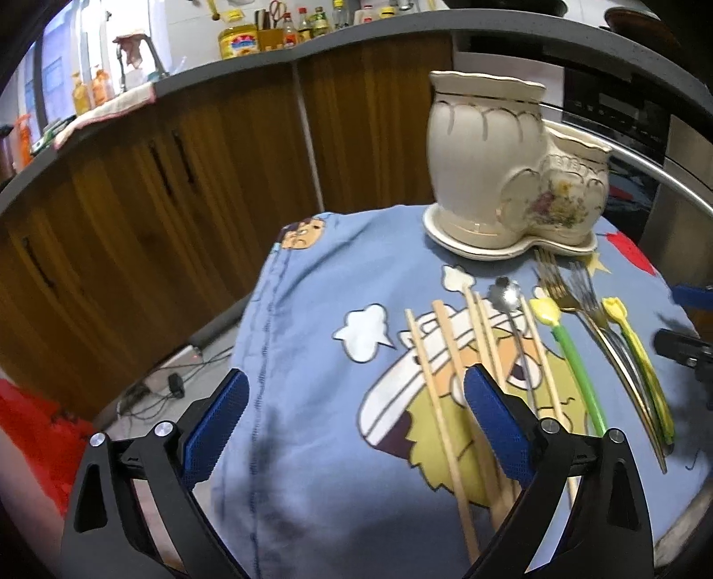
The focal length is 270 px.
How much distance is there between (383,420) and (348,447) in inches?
0.92

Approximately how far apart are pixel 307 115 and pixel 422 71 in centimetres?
40.3

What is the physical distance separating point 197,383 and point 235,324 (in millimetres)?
248

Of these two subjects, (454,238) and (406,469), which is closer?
(406,469)

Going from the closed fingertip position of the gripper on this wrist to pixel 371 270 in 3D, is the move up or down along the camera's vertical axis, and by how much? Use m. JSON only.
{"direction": "up", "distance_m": 0.054}

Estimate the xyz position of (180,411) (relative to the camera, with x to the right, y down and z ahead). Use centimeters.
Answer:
(-53.2, 35.3, 64.7)

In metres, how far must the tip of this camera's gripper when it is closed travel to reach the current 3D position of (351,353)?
0.034

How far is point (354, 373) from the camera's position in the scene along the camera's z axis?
0.155m

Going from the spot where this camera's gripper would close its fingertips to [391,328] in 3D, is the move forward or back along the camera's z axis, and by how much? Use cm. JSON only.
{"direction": "forward", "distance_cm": 4.6}

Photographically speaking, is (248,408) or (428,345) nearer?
(248,408)

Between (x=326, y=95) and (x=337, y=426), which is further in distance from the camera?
(x=326, y=95)

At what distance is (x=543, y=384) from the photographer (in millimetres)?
132

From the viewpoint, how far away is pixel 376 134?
22.14 inches

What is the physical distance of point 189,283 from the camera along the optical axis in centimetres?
65.6

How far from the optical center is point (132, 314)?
54.6 centimetres

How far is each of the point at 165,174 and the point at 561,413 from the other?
76.2 cm

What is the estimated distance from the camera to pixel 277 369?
0.519ft

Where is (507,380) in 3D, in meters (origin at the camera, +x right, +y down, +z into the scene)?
(0.090, 0.051, 0.140)

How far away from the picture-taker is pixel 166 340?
65.9cm

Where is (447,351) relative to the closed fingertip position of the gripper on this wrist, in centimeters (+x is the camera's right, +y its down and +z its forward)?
(5.6, 0.0, 3.0)

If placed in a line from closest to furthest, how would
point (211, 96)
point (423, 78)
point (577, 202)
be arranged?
point (577, 202), point (423, 78), point (211, 96)

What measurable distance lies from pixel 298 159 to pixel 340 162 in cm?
14.1

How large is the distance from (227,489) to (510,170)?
0.247 meters

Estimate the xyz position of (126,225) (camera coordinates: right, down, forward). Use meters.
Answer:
(-0.540, -0.163, 0.460)

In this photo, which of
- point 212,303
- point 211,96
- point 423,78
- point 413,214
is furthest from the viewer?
point 212,303

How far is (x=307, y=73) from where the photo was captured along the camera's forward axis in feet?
1.826

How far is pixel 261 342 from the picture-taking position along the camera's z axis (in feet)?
0.571
